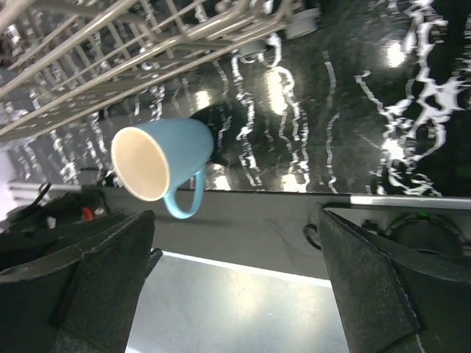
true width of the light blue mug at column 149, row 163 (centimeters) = 11
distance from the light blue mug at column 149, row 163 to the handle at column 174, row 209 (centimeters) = 7
